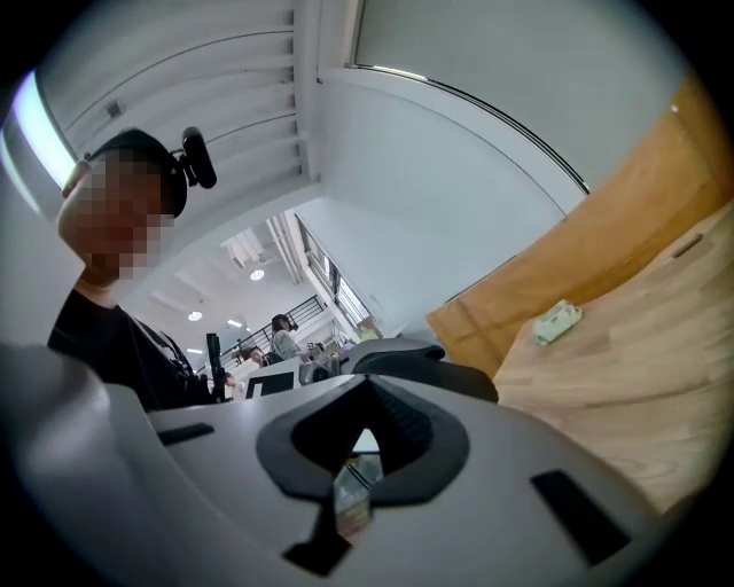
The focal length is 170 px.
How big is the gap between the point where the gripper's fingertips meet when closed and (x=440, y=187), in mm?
887

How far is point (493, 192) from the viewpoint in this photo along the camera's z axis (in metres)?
0.536

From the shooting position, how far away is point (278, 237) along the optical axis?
4187mm

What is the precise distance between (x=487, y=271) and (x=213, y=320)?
5844 millimetres

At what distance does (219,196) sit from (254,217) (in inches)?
15.30

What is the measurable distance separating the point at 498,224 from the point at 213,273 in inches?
216.49

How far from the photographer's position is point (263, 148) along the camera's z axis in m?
1.111

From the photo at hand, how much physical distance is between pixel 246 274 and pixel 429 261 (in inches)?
209.91

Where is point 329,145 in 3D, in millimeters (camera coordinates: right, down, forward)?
(-298, -1163, 1138)

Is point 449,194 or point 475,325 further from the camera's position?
point 475,325

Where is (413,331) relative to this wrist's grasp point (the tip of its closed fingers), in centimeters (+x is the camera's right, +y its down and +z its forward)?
(47.8, 38.1, 156.9)

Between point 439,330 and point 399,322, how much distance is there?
717 mm

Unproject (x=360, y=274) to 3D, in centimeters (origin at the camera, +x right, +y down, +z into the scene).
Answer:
(-7.2, -17.3, 205.3)

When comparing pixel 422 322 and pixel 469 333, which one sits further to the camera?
pixel 422 322

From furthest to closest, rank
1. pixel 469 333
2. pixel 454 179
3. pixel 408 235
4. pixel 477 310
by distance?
1. pixel 408 235
2. pixel 469 333
3. pixel 477 310
4. pixel 454 179

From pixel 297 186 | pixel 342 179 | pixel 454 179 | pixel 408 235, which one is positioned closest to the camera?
pixel 454 179

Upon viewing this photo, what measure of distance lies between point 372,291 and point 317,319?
3.467m

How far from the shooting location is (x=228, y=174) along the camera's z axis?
1089mm

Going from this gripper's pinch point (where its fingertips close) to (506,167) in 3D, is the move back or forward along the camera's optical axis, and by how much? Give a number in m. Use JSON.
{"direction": "forward", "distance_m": 0.337}

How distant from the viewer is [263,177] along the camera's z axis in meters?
1.337

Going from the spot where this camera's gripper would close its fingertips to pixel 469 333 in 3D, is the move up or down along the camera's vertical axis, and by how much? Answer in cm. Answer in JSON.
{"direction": "down", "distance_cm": 21.0}

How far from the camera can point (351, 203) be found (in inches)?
54.92

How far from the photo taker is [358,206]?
134.9 cm

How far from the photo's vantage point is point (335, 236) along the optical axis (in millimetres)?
2061

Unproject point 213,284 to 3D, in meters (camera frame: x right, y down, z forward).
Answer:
(-4.247, -0.112, 3.868)

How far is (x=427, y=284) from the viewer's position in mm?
1175

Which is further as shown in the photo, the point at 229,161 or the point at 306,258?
the point at 306,258
